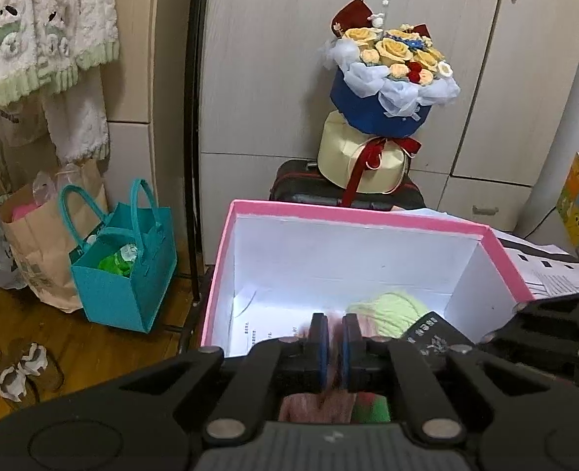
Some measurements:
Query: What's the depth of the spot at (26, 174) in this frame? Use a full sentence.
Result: The depth of the spot at (26, 174) is 38.5 in.
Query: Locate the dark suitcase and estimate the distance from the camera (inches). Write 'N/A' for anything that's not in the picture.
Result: (298, 182), 32.3 in
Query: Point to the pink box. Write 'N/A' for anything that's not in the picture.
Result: (351, 219)
